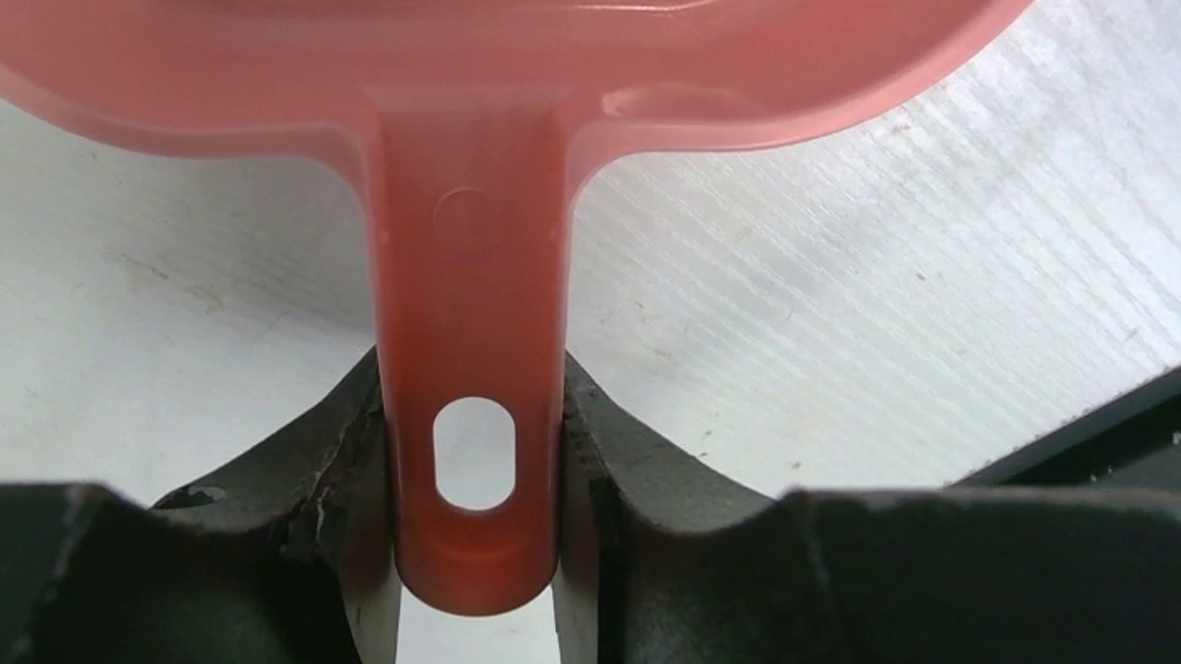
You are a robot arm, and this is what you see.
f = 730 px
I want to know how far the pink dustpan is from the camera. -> 4.3 inches.
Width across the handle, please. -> 1.0 inches.
